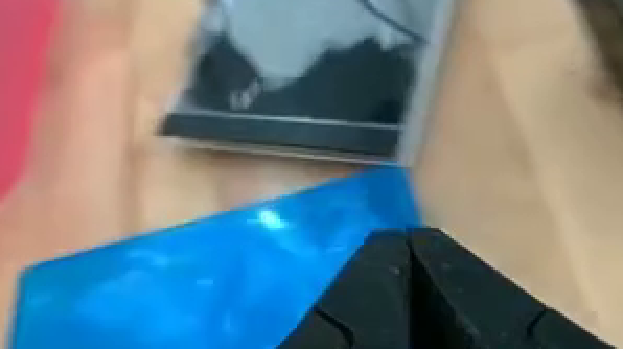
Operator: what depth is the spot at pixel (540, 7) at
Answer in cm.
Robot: Around 30.8 cm.
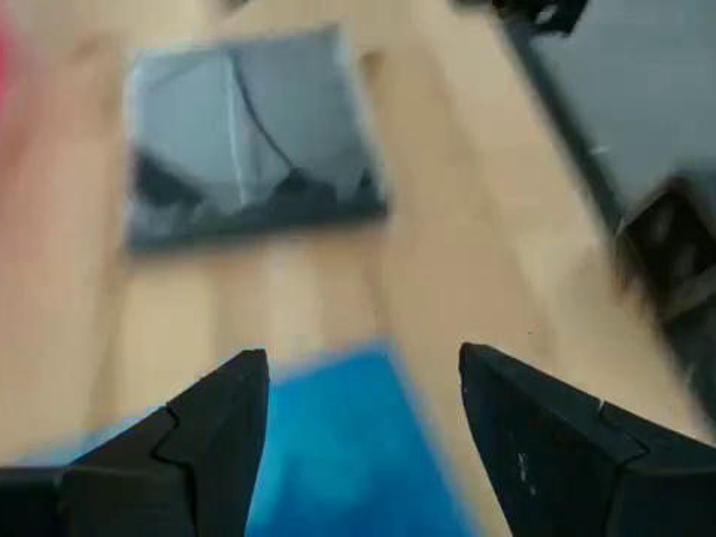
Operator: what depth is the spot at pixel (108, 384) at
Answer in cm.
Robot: Around 18.3 cm.
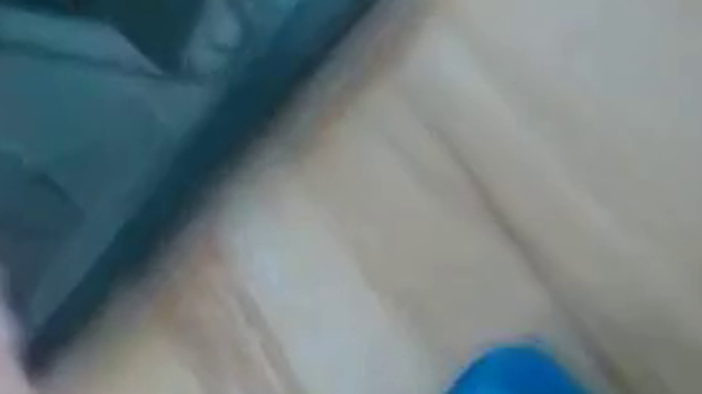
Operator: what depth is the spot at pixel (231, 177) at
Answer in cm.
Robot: Around 16.2 cm.
